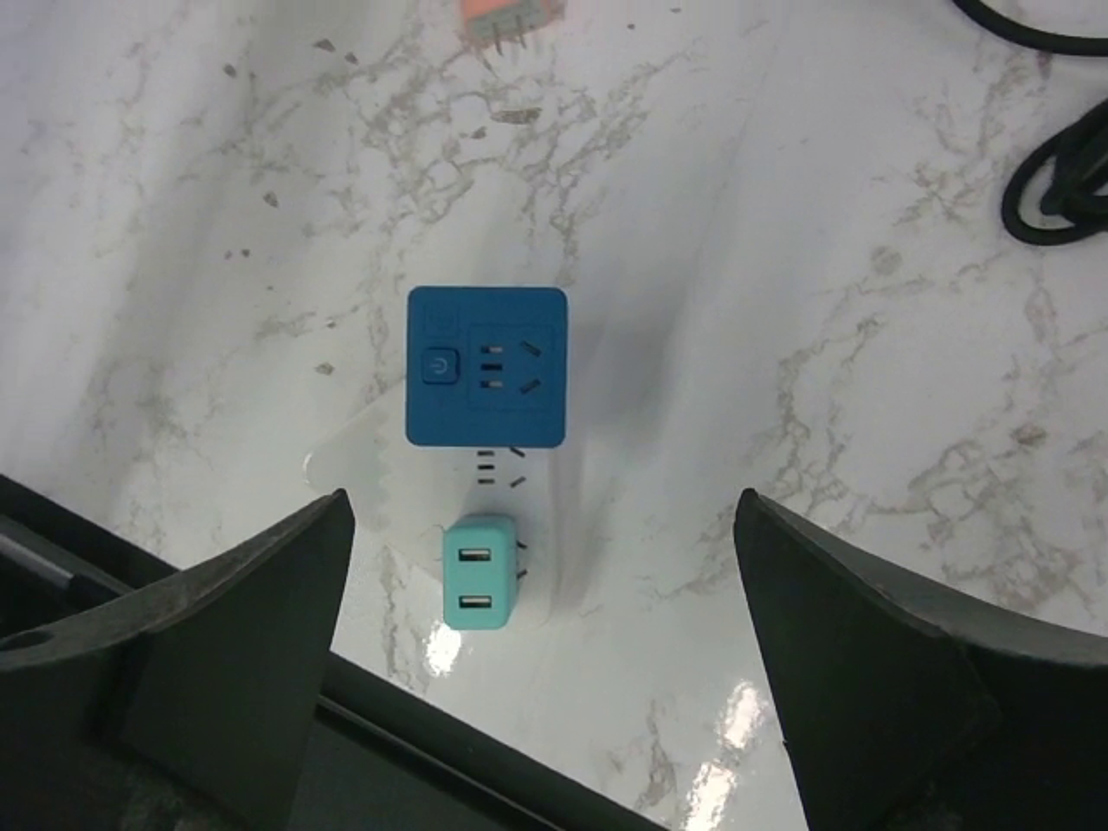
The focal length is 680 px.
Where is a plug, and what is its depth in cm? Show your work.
Pixel: (478, 546)
Endpoints: (444, 572), (516, 572)
Size in the image = 516 − 444 = 72 px
Physical size ≈ 2.9 cm
Depth = focal length × physical size / size in the image = 680 × 2.9 / 72 = 27.4 cm
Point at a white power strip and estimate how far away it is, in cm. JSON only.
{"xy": [409, 492], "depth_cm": 31.1}
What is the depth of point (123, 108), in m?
0.412
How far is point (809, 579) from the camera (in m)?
0.106
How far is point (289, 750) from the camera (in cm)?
11.5
